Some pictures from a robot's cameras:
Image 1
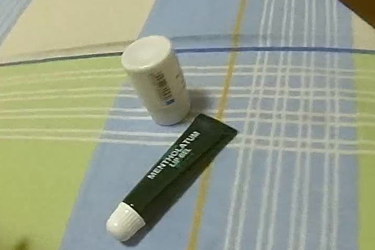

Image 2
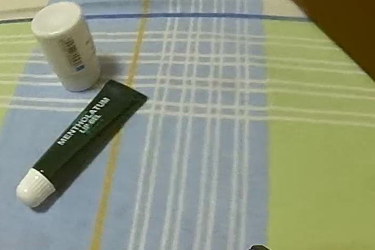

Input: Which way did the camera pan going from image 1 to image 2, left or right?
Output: right
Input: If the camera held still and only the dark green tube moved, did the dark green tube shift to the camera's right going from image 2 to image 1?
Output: yes
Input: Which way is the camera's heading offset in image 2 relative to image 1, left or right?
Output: right
